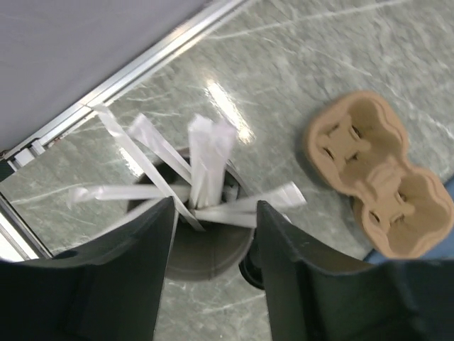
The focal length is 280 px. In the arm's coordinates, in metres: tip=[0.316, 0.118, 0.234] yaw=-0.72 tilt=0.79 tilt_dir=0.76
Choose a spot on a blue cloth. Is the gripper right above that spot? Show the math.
Blue cloth: at (443, 250)
Going straight down, the gripper lands at: (210, 187)
Gap right in the image ≈ 0.340 m
Gap up in the image ≈ -0.114 m
Image right, in the arm's axes = (cos(yaw), sin(yaw)) = (cos(-0.72), sin(-0.72)) = (0.752, -0.659)
Image up, in the arm's axes = (-sin(yaw), cos(yaw)) = (0.659, 0.752)
Move = gap right × image right + gap up × image up = 0.340 × (0.752, -0.659) + (-0.114) × (0.659, 0.752) = (0.181, -0.310) m
Goal = tip + move = (0.316, 0.118) + (0.181, -0.310) = (0.497, -0.192) m
Distance to move = √(0.181² + (-0.310)²) = 0.359 m
Lined up (within 0.02 m)? 0.359 ≥ 0.02, so no
